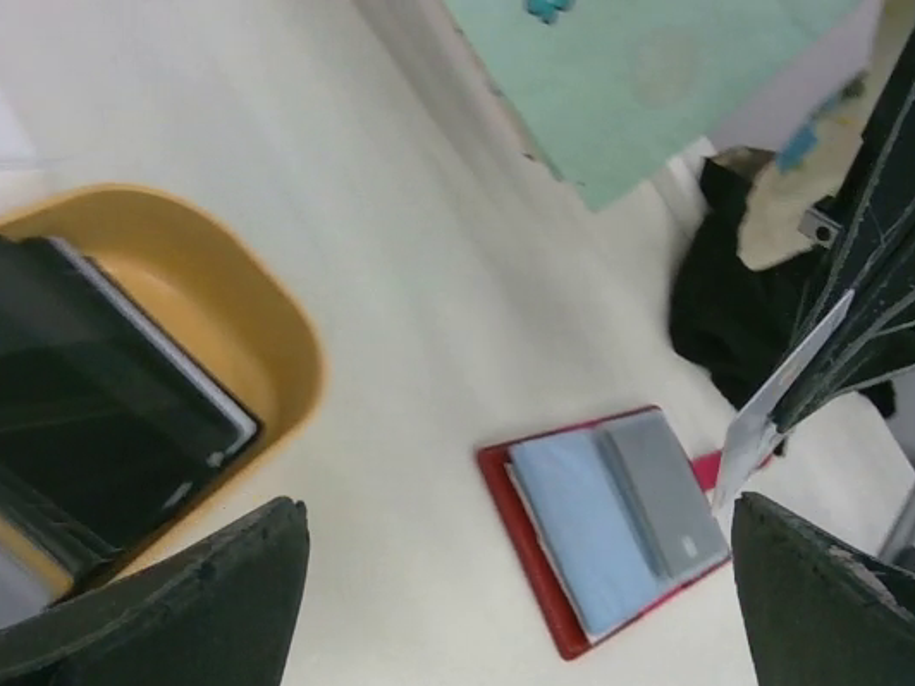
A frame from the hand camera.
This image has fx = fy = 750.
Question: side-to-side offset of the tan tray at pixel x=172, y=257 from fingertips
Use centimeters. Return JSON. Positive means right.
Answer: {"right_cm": -12.7}

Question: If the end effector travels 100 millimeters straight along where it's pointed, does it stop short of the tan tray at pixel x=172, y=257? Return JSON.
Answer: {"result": true}

